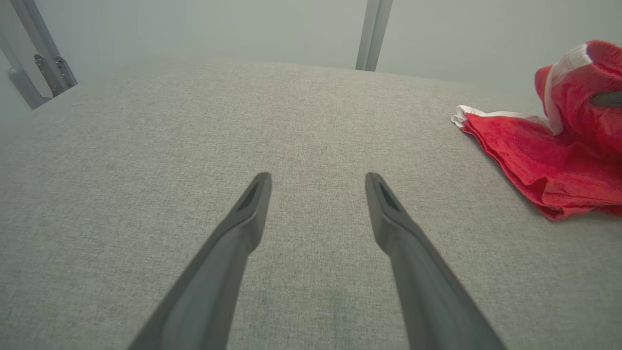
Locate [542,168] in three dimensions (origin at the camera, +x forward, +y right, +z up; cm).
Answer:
(22.3, 22.5, -0.1)

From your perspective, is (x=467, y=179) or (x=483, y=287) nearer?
(x=483, y=287)

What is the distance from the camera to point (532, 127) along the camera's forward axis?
0.255 m

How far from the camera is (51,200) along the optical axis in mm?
181

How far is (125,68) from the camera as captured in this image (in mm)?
387

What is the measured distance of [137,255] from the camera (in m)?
0.160

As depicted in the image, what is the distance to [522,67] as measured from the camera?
0.752 metres

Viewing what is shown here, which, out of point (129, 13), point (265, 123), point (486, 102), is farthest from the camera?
point (129, 13)

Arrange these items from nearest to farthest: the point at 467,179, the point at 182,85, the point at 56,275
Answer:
1. the point at 56,275
2. the point at 467,179
3. the point at 182,85

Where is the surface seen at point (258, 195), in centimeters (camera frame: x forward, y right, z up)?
(8.8, -2.0, -1.0)

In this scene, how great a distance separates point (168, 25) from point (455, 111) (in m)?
0.799

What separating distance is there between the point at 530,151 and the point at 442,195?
11.7cm

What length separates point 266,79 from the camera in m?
0.360

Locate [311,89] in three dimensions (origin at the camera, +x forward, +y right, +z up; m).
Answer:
(0.345, 0.000, 0.114)

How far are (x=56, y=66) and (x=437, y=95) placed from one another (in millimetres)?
1141

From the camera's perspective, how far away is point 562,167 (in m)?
0.219

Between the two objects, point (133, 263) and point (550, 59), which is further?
point (550, 59)

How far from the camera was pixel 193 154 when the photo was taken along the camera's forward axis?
0.227 metres

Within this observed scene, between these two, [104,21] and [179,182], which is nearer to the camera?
[179,182]

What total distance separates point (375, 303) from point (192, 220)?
0.144 meters

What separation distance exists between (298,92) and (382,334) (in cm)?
28.7

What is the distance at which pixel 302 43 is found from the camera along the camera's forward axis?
2.354ft

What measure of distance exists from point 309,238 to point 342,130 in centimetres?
13.8
